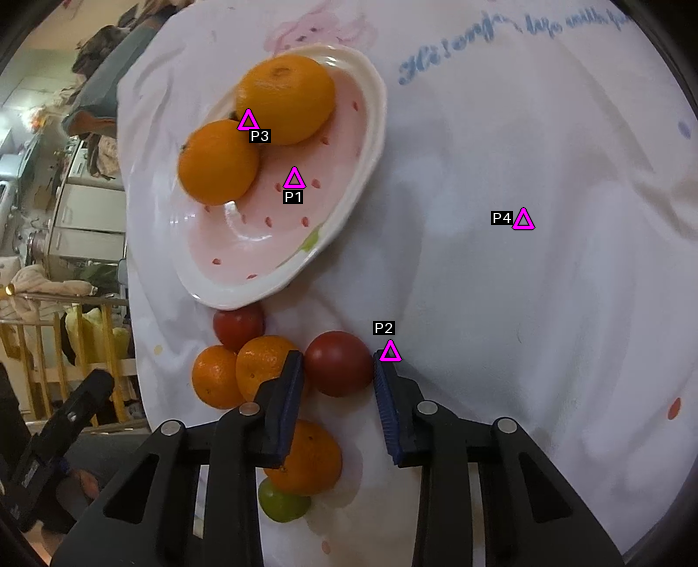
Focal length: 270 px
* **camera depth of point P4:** 8.0 centimetres
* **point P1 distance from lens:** 16.1 centimetres
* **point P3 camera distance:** 12.8 centimetres
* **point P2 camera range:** 11.7 centimetres
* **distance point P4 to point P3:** 15.0 centimetres
